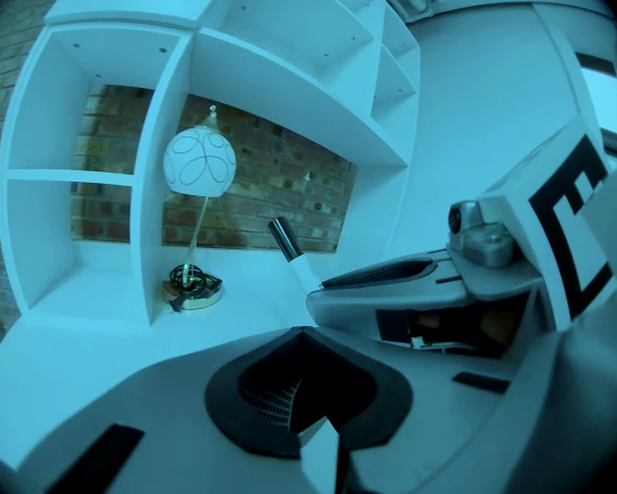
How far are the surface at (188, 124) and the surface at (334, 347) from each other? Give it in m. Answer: 0.622 metres
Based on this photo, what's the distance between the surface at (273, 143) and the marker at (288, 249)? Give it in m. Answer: 0.559 metres
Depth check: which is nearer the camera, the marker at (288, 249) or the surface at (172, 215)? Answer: the marker at (288, 249)
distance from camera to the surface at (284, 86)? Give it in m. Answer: 0.275 metres
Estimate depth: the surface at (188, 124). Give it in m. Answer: 0.369 metres
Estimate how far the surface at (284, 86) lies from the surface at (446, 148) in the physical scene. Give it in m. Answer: 0.549 metres
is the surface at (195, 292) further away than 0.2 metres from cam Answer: yes
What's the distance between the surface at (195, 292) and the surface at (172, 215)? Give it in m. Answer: 0.294 metres
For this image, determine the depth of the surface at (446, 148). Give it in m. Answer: 0.447 metres
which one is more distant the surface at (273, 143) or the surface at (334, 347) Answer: the surface at (273, 143)
